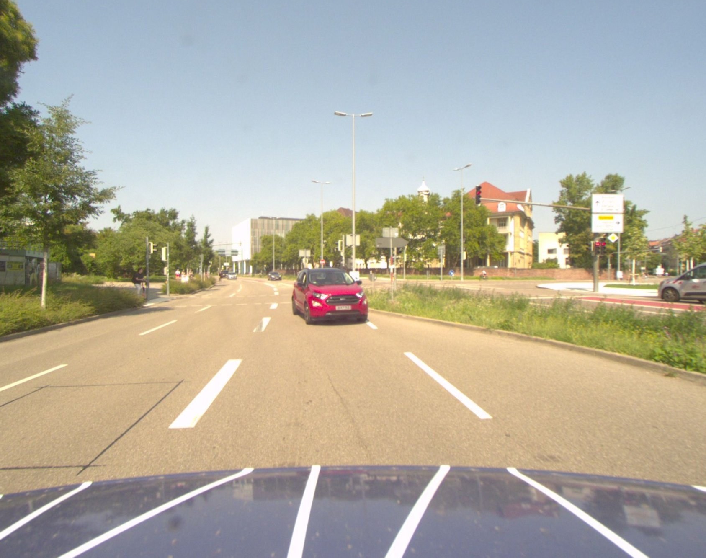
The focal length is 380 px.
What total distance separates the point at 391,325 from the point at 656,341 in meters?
6.04

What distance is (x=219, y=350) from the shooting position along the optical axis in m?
7.96

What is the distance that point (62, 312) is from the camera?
1108 cm

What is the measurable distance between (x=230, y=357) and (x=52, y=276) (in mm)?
29489

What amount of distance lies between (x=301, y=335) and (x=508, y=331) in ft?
15.8

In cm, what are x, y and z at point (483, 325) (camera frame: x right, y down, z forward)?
(301, 109, 930)

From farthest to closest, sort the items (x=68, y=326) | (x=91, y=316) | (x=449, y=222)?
(x=449, y=222)
(x=91, y=316)
(x=68, y=326)

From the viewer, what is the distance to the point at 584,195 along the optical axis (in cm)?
8492

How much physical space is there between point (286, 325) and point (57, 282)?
77.7 ft

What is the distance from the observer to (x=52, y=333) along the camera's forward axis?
10177 millimetres

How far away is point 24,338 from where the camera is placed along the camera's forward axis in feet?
29.8

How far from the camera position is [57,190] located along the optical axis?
10.7 m

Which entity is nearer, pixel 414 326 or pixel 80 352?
pixel 80 352

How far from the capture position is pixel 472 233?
8008cm

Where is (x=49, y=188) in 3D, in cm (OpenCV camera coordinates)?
(-907, -268, 1049)

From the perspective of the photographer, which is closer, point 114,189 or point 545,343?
point 545,343

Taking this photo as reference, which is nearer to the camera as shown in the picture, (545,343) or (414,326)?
(545,343)

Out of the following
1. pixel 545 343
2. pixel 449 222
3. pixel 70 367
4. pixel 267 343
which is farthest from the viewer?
pixel 449 222

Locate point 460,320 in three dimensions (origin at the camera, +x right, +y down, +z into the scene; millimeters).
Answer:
(3125, 1229, 11717)

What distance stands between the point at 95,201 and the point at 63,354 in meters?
6.18

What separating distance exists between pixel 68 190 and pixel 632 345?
14.7 m

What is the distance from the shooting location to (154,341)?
904cm

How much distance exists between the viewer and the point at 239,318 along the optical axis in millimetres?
13205
